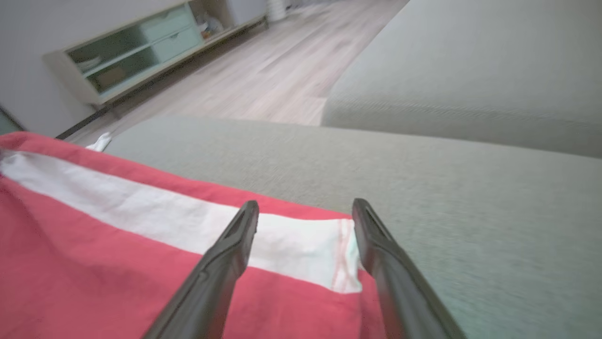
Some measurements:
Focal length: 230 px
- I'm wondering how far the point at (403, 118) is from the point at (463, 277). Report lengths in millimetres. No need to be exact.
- 309 millimeters
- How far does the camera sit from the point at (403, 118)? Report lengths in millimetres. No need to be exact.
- 388 millimeters
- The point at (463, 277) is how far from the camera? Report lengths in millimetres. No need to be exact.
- 141 millimeters
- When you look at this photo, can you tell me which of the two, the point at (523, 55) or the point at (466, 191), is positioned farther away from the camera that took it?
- The point at (523, 55)
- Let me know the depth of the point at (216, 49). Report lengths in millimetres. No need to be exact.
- 2436 millimeters
